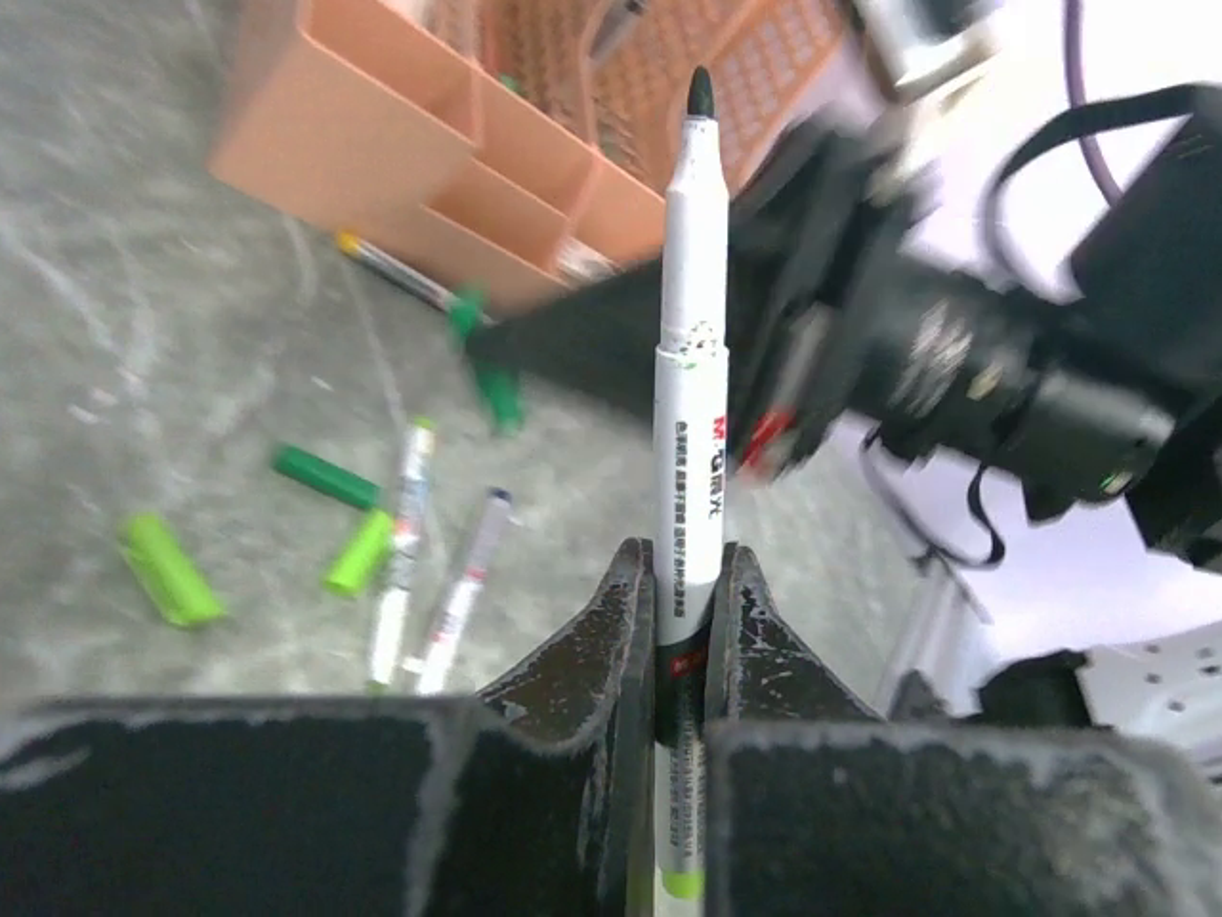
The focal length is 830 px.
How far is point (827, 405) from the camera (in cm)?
22.6
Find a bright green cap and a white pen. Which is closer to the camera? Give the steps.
Bright green cap: pixel (186, 602), depth ≈ 26.9 cm
White pen: pixel (692, 358), depth ≈ 10.8 cm
Depths: 10.8 < 26.9
Answer: white pen
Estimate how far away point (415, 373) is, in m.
0.41
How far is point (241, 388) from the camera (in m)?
0.33
